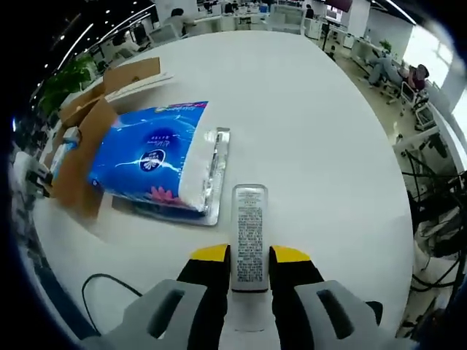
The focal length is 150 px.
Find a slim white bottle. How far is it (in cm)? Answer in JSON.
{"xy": [249, 230], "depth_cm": 10.8}
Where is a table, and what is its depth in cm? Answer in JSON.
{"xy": [314, 131], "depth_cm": 18.4}
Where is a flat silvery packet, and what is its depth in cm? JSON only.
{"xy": [217, 171], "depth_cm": 15.5}
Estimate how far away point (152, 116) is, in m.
0.117
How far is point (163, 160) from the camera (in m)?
0.095
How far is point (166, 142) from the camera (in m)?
0.101
